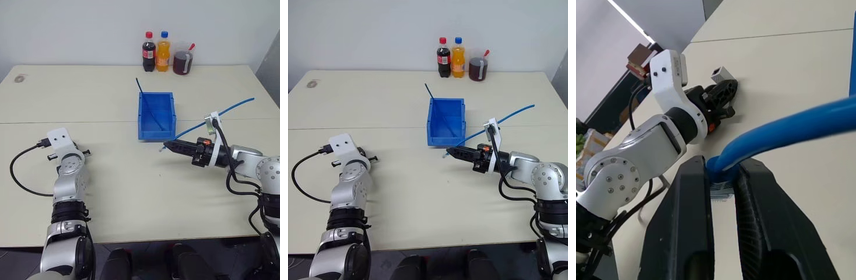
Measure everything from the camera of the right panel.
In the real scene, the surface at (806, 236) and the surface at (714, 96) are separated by 31 centimeters, point to point.
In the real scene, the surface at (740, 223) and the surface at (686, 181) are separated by 2 centimeters, point to point.
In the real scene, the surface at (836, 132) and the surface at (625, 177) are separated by 25 centimeters, point to point.
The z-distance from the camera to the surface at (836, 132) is 6 centimeters.
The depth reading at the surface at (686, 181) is 8 centimeters.
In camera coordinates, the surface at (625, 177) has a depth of 28 centimeters.
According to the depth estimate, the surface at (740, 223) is 8 centimeters from the camera.
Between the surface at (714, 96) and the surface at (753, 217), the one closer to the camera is the surface at (753, 217).
